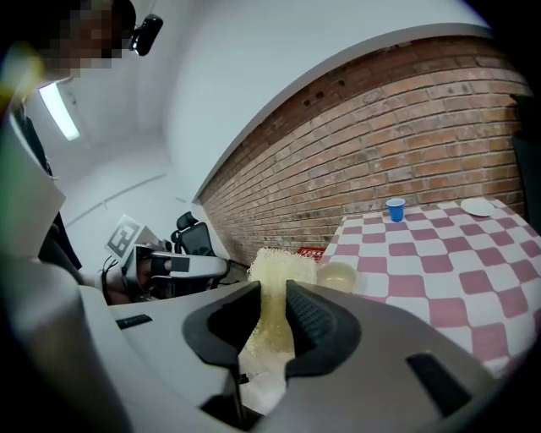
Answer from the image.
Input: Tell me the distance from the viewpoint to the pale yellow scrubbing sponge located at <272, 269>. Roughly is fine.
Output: 5 inches
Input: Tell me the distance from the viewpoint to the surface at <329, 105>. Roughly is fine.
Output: 18 inches
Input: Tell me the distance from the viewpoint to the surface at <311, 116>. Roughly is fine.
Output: 21 inches
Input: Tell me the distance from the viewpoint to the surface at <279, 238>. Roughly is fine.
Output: 46 inches
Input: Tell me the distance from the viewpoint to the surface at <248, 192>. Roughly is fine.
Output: 46 inches
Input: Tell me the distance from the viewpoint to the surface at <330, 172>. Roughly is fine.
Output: 24 inches
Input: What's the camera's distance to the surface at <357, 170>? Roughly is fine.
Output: 21 inches
